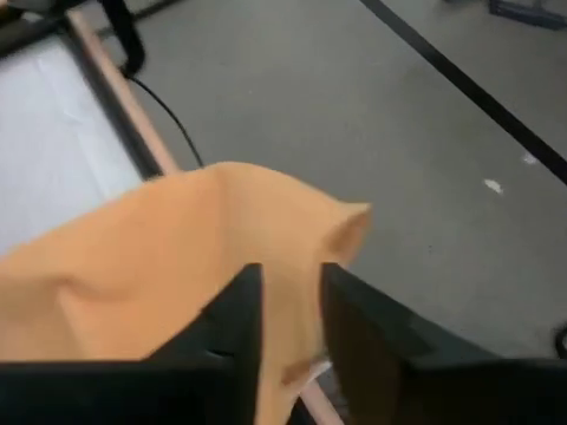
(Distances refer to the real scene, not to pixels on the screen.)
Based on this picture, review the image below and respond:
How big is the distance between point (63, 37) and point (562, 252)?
4.807 feet

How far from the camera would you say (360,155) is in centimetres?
143.4

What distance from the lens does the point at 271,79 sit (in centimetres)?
158.8

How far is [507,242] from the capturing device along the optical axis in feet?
4.239

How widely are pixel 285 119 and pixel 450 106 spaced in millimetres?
641

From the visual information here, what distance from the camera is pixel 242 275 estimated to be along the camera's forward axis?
9.6 cm

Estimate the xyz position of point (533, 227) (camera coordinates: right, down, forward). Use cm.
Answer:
(81.8, 4.9, 131.5)

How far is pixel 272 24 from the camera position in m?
1.724

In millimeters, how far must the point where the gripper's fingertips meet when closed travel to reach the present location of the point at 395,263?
1213

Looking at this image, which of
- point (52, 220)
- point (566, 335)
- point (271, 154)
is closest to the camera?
point (52, 220)

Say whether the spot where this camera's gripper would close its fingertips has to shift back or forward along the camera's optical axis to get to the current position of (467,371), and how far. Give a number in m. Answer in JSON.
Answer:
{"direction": "back", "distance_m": 0.062}

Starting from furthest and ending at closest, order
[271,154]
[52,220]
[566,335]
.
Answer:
[271,154]
[566,335]
[52,220]

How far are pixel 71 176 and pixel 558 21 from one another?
2.077 m

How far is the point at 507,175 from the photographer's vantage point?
4.600 feet

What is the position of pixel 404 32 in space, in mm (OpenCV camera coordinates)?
(520, -781, 1695)

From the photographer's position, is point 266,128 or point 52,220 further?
point 266,128

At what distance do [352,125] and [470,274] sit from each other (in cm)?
66.6

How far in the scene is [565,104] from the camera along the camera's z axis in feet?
5.052

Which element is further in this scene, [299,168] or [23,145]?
[299,168]

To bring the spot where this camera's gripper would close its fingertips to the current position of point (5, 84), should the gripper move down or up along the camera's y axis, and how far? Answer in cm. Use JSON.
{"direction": "up", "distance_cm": 17.8}

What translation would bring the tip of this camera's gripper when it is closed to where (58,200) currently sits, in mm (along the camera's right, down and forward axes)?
(-235, -32, 268)

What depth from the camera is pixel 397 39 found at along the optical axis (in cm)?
168.2

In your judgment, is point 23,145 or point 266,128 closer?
point 23,145

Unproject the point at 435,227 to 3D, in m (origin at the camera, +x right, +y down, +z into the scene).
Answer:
(0.502, 0.049, 1.314)

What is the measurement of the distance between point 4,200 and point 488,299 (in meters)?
1.271

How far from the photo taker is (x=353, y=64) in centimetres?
162.1

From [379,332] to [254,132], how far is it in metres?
1.453
